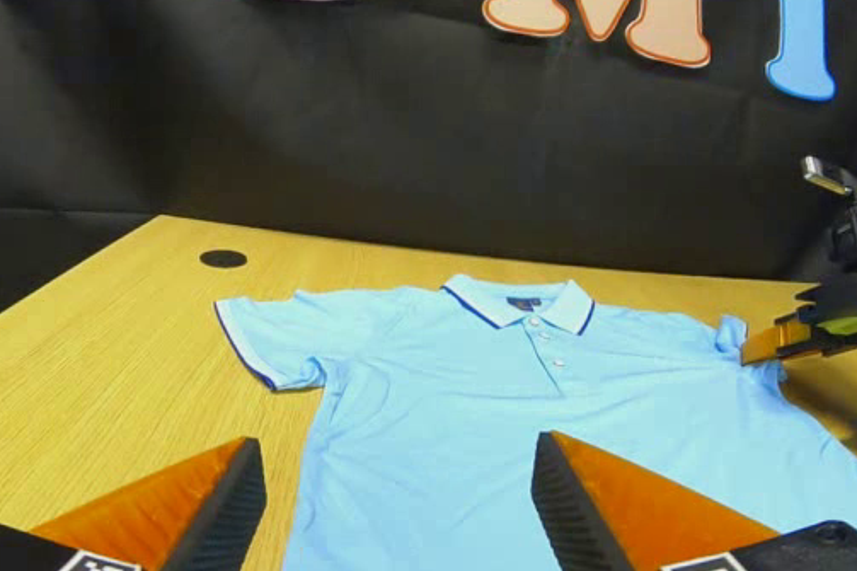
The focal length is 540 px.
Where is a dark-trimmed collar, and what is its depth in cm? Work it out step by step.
Location: (564, 302)
Edge pixels: (456, 296), (592, 308)
Size in pixels = √((592 - 456)² + (308 - 296)²) = 137 px
Real size ≈ 14.7 cm
Depth = focal length · real size / size in pixels = 540 · 14.7 / 137 = 57.9 cm
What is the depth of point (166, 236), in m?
0.63
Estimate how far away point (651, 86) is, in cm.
66.2
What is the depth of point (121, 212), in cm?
66.5
